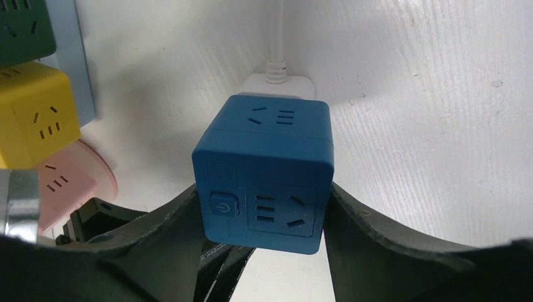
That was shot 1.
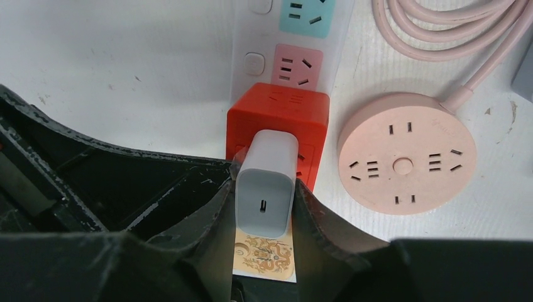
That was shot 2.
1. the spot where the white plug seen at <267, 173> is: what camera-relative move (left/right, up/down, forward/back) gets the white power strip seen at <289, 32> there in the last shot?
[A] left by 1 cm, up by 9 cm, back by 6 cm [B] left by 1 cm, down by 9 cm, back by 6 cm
B
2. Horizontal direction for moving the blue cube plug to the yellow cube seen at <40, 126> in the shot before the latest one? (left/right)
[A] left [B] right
A
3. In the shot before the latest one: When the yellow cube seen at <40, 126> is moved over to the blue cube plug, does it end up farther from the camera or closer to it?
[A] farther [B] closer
B
